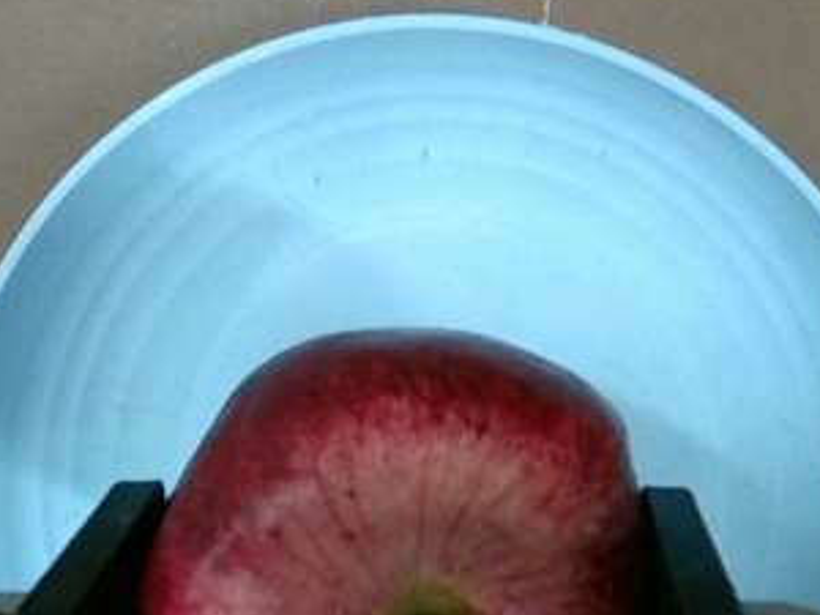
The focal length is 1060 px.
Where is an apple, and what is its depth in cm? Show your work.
Position in the image: (389, 599)
Edges: (146, 571), (635, 571)
Size in the image = 635 - 146 = 489 px
Physical size ≈ 6.0 cm
Distance = focal length · physical size / size in the image = 1060 · 6.0 / 489 = 13.0 cm
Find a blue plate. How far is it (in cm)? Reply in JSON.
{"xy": [523, 184], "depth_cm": 22.6}
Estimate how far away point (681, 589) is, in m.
0.125
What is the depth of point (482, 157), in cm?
22.6
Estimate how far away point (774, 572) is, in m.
0.223
